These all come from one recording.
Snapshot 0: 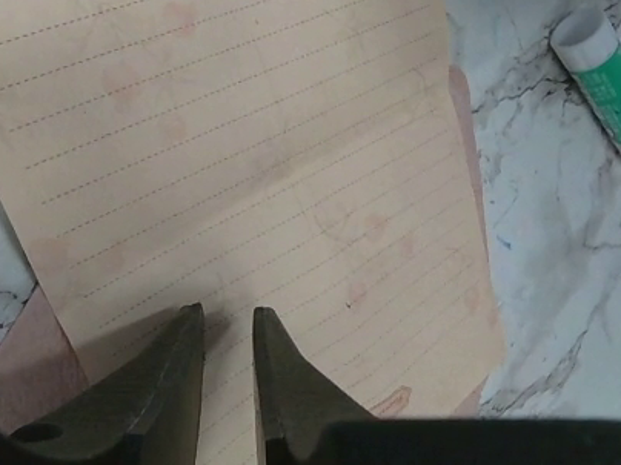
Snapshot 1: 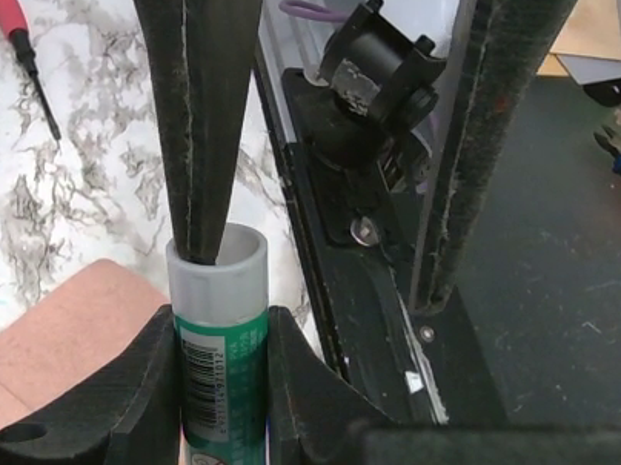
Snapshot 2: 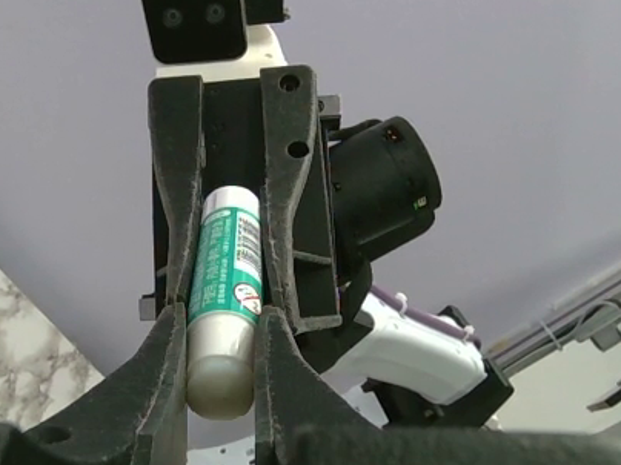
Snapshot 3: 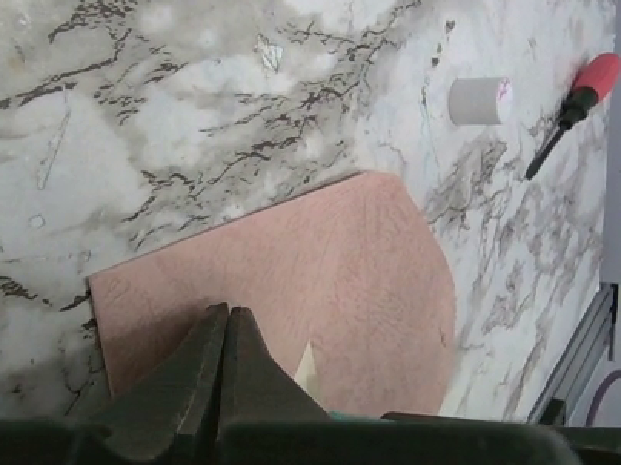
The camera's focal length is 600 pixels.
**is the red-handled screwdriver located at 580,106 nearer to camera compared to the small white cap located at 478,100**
no

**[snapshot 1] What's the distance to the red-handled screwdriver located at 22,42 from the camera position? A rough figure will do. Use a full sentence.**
The range from the camera to the red-handled screwdriver located at 22,42 is 482 millimetres.

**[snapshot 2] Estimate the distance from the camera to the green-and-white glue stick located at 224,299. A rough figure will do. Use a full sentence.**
Looking through the camera, the green-and-white glue stick located at 224,299 is about 145 millimetres away.

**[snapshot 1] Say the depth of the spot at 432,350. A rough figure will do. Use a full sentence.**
The depth of the spot at 432,350 is 480 millimetres.

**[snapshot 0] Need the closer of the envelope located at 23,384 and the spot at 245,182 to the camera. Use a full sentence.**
Between the spot at 245,182 and the envelope located at 23,384, the nearer to the camera turns out to be the envelope located at 23,384.

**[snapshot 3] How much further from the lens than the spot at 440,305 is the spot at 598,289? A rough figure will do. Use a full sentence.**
Subtracting the depth of the spot at 440,305 from that of the spot at 598,289 gives 358 millimetres.

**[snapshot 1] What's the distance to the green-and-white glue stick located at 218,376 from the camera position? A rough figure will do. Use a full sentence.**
Seen from the camera, the green-and-white glue stick located at 218,376 lies at a depth of 120 millimetres.

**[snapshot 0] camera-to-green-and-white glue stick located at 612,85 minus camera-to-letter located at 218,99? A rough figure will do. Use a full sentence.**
The extra depth of the green-and-white glue stick located at 612,85 over the letter located at 218,99 is 88 millimetres.

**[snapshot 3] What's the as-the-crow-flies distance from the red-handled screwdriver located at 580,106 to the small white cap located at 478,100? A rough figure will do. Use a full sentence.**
The direct distance between the red-handled screwdriver located at 580,106 and the small white cap located at 478,100 works out to 199 millimetres.

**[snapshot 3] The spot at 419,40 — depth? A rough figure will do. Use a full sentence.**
The estimated depth of the spot at 419,40 from the camera is 235 millimetres.

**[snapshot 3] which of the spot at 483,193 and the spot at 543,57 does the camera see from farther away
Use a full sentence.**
Between the spot at 543,57 and the spot at 483,193, the one that lies farther from the camera is the spot at 543,57.

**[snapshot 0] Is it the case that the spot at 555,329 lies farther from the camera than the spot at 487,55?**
yes

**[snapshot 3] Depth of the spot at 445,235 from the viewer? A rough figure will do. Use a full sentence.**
The range from the camera to the spot at 445,235 is 277 millimetres.

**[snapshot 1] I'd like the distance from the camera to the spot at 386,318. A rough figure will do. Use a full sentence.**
Judging by eye, the spot at 386,318 is 481 millimetres from the camera.

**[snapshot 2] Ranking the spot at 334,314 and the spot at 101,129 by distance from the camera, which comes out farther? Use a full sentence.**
Between the spot at 334,314 and the spot at 101,129, the greater distance from the camera belongs to the spot at 101,129.

